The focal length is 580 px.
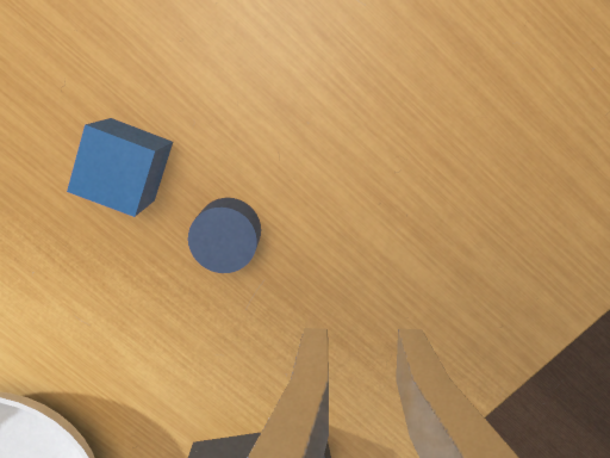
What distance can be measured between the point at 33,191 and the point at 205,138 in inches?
3.77

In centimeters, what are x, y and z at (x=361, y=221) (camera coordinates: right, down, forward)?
(2.9, -0.4, 30.1)

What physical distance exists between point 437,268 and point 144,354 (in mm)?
170

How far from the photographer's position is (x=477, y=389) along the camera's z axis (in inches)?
12.82

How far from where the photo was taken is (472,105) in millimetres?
283

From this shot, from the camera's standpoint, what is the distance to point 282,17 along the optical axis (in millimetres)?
274

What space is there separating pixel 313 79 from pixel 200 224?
9.0cm

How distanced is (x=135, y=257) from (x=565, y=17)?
24.5 centimetres

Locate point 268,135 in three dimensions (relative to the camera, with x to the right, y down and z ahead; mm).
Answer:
(-18, -47, 290)

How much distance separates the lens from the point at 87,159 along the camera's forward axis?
0.862ft

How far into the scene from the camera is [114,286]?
31.6 cm

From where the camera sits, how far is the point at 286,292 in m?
0.313

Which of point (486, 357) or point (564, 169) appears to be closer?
point (564, 169)

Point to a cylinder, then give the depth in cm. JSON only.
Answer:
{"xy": [224, 235], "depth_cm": 28.3}

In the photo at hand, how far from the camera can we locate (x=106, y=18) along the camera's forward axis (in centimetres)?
27.7

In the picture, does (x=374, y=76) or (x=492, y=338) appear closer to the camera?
(x=374, y=76)

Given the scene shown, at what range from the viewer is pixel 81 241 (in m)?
0.309

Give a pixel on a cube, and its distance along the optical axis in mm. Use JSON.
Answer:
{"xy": [119, 166], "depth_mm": 263}

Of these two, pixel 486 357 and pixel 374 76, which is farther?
pixel 486 357
